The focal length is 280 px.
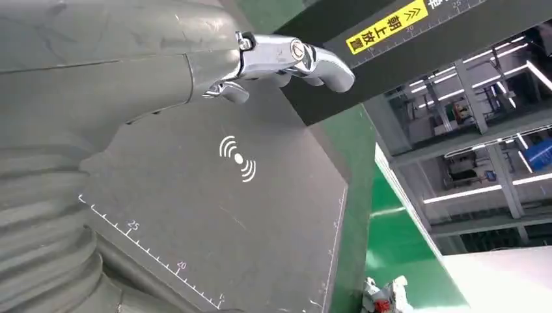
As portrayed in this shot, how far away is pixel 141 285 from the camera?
18.8 centimetres

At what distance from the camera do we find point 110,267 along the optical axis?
17.9 cm

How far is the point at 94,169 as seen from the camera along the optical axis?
0.184 metres
